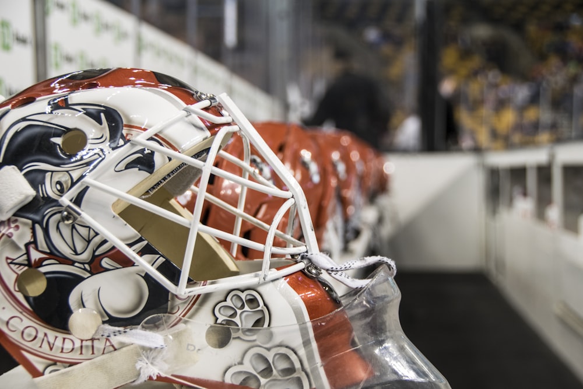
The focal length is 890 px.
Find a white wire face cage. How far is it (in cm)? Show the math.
Pixel: (189, 225)
Opposite edges: (73, 186), (311, 225)
Apparent size = sqrt((311 - 73)^2 + (225 - 186)^2) = 241 px
Real size: about 18.0 cm
Depth = focal length * real size / apparent size = 890 * 18.0 / 241 = 66.5 cm
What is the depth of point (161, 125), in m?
0.648
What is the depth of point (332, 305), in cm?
66.5
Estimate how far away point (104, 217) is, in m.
0.656
